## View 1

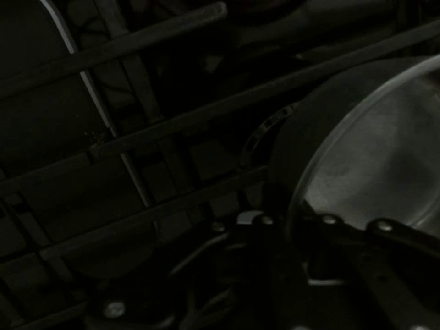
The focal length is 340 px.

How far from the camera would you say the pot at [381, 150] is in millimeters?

It's about 215 mm away.

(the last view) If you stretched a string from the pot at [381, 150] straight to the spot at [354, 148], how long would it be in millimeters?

About 18 mm apart.

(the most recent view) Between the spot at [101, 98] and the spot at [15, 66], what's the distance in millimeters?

The distance is about 51 mm.

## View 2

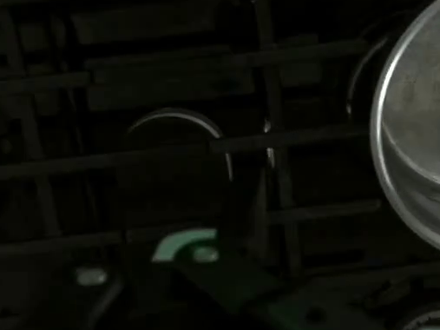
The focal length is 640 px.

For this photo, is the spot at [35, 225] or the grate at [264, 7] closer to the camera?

The nearer one is the grate at [264, 7].

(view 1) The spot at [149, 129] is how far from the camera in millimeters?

198 mm or so.

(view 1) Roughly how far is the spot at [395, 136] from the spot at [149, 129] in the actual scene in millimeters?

roughly 152 mm

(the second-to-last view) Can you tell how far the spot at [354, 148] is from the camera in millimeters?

213 mm, roughly.

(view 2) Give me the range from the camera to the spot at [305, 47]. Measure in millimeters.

372 mm from the camera.

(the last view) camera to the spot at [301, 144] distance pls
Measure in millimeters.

Estimated at 392 mm.

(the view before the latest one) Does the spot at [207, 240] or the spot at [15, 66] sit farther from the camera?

the spot at [15, 66]

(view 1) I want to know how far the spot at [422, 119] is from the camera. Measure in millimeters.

Roughly 205 mm from the viewpoint.

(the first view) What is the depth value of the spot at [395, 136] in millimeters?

About 211 mm from the camera.

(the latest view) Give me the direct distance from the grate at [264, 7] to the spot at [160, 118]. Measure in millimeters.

~108 mm

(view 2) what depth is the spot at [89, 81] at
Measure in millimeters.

Its depth is about 387 mm.

